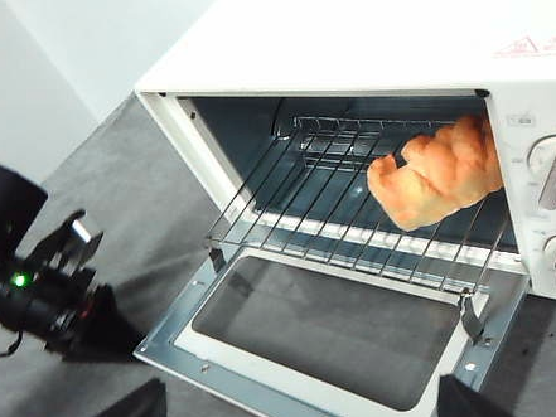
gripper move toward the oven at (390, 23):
6 centimeters to the right, 8 centimeters up, 27 centimeters forward
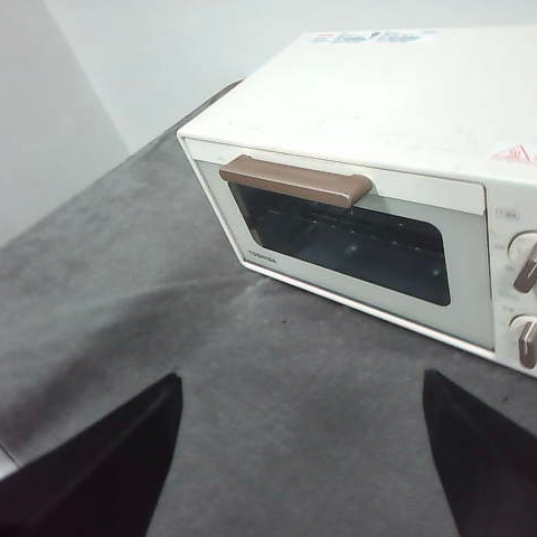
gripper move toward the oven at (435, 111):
10 centimeters to the right, 5 centimeters up, 27 centimeters forward
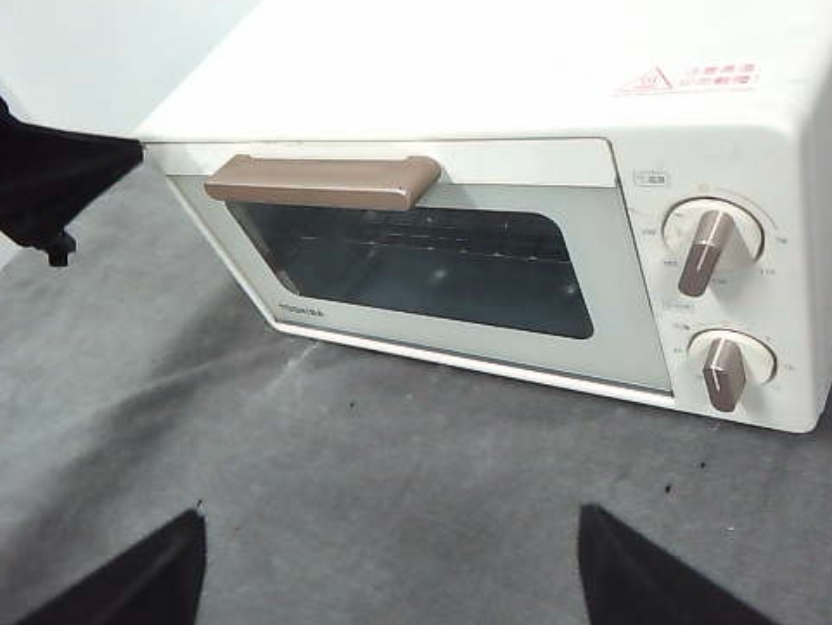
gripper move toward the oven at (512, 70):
5 centimeters to the right, 6 centimeters up, 25 centimeters forward
